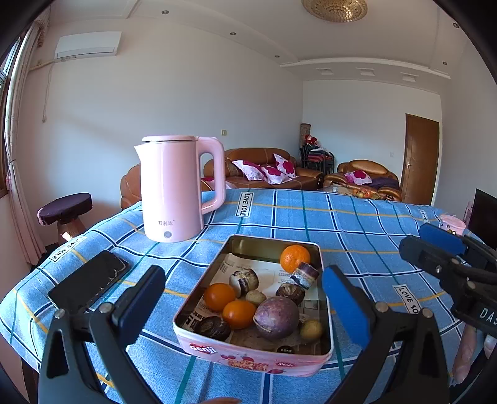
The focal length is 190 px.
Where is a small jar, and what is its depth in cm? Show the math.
Position in the image: (305, 275)
Opposite edges: (297, 285), (312, 266)
Apparent span = √((312 - 297)² + (285 - 266)²) = 24 px
True span ≈ 3.1 cm
Distance from the camera = focal length · true span / apparent span = 190 · 3.1 / 24 = 24.5 cm
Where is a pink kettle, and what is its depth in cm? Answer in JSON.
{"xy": [177, 190], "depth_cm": 35.2}
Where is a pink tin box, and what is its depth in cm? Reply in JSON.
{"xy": [236, 357], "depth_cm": 13.2}
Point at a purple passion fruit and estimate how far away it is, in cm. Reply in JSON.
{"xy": [275, 317], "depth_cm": 16.0}
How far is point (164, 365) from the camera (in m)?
0.129
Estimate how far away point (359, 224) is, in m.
0.424
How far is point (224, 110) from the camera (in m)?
2.590
